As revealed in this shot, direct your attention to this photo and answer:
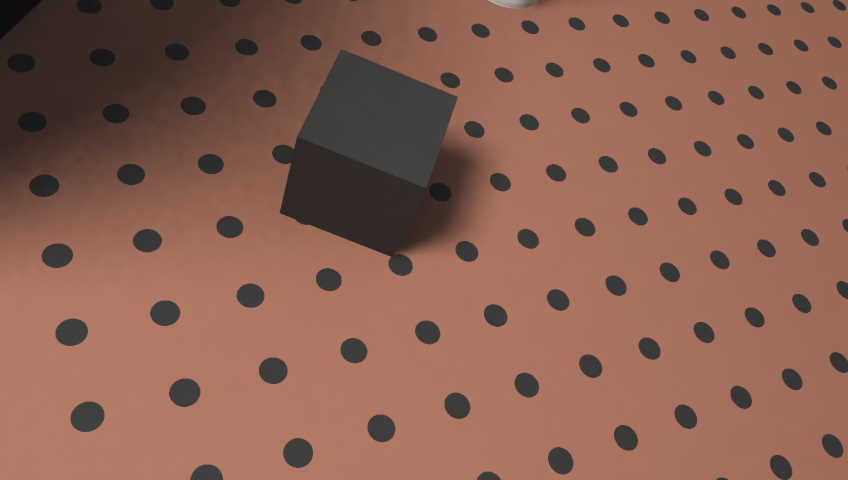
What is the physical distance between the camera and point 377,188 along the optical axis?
11.51 inches

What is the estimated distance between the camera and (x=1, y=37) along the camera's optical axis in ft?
1.07

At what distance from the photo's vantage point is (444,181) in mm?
355

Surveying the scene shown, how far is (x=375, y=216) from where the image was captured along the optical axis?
0.31 metres

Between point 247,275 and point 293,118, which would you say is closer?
point 247,275

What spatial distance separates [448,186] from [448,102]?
0.05m

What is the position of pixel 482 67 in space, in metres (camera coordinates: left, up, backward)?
(-0.030, 0.089, -0.402)

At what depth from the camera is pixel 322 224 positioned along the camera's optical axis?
320 millimetres

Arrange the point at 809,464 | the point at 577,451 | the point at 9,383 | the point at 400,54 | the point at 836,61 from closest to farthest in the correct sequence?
1. the point at 9,383
2. the point at 577,451
3. the point at 809,464
4. the point at 400,54
5. the point at 836,61

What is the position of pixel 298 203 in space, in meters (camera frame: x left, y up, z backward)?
(0.050, 0.015, -0.313)

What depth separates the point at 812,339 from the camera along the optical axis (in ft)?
1.20

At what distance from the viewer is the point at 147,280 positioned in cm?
29.0

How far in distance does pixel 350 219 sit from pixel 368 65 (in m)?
0.06

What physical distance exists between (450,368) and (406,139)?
0.09 m

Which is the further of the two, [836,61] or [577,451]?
[836,61]

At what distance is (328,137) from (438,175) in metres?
0.08

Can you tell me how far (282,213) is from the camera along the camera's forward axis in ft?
1.05

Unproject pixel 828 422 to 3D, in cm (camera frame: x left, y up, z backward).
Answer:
(-17.8, -8.0, -34.4)

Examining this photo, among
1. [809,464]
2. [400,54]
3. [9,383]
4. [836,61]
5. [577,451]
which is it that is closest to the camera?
[9,383]

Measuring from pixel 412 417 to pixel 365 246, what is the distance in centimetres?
7.5

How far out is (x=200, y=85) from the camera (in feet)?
1.13

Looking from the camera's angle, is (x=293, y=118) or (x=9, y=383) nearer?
(x=9, y=383)

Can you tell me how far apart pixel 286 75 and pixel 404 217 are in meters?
0.11
